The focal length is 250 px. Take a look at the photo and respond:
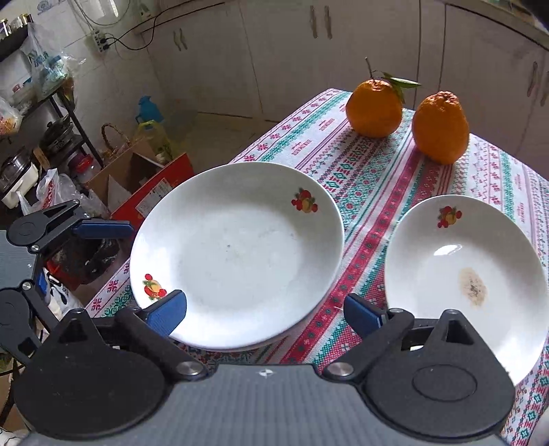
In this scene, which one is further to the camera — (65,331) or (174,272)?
(174,272)

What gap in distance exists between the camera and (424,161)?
273mm

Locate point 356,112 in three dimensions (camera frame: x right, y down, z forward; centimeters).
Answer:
(11.7, -16.0, 28.9)

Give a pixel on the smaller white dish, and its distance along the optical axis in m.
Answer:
(463, 274), 0.181 m

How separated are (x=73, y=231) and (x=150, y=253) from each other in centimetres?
7.7

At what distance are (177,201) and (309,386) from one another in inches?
8.90

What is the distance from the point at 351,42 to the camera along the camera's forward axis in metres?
0.700

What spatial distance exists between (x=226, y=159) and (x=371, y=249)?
3.876 feet

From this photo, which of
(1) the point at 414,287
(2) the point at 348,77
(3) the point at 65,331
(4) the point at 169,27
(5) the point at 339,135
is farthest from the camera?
(4) the point at 169,27

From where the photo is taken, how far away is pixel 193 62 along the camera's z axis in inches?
46.12

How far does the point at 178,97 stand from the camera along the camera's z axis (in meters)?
1.495

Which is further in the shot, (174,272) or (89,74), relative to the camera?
(89,74)

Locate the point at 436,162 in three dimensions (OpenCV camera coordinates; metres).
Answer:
(0.223, -0.096, 0.270)

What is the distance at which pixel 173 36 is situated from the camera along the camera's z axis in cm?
106.3

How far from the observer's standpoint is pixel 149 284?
7.73 inches

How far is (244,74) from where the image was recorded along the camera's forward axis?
3.562ft

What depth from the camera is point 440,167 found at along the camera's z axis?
0.263 metres

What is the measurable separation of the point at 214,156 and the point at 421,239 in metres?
1.269
